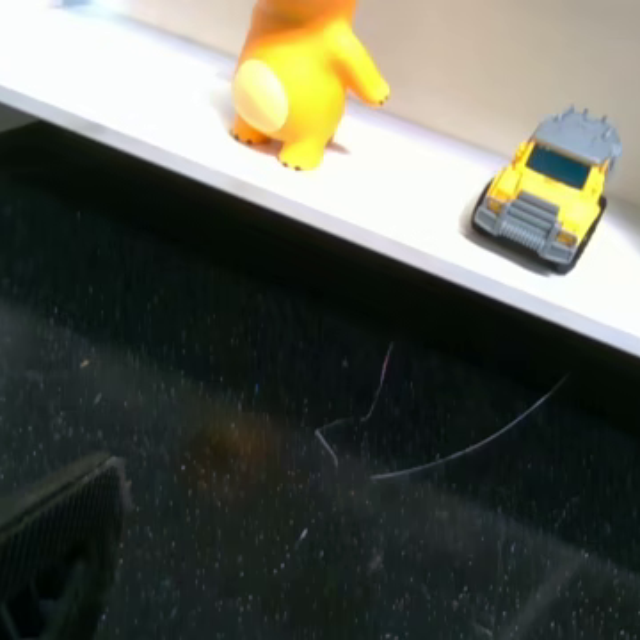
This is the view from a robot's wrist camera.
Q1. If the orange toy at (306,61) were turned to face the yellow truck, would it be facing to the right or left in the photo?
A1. Right

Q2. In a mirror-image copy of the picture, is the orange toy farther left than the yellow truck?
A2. No

